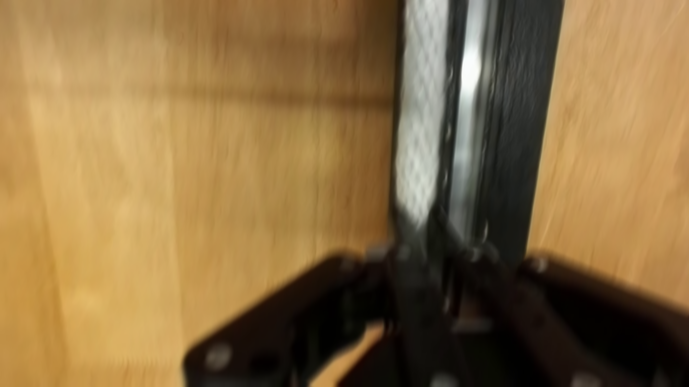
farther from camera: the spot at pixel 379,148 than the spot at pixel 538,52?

Yep.

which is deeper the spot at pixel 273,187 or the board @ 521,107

The spot at pixel 273,187.

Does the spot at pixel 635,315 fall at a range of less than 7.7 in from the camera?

Yep.

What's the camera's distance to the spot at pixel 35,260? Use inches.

About 9.9 in.

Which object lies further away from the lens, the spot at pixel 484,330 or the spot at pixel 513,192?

The spot at pixel 513,192.

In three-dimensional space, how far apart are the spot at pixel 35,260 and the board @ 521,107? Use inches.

About 11.7 in.

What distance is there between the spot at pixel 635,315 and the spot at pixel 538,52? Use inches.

About 4.6 in.

